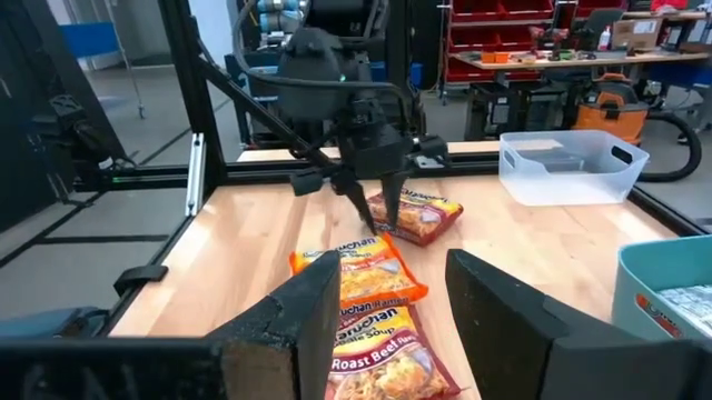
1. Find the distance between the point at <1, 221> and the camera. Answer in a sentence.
Looking through the camera, the point at <1, 221> is about 211.4 cm away.
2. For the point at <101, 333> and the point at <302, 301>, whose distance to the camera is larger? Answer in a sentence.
Between the point at <101, 333> and the point at <302, 301>, the one lying at greater depth is the point at <101, 333>.
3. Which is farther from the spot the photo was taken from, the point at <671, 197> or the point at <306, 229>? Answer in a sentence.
Between the point at <671, 197> and the point at <306, 229>, the object deeper in the scene is the point at <671, 197>.
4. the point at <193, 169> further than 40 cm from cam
Yes
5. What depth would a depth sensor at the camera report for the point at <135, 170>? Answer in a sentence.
The point at <135, 170> appears at a camera distance of 71.6 cm.
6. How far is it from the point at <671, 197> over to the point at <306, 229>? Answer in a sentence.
In the real scene, the point at <671, 197> and the point at <306, 229> are separated by 252.9 cm, point to point.
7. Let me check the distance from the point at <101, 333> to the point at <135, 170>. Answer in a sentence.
The point at <101, 333> and the point at <135, 170> sit about 42.9 cm from each other.
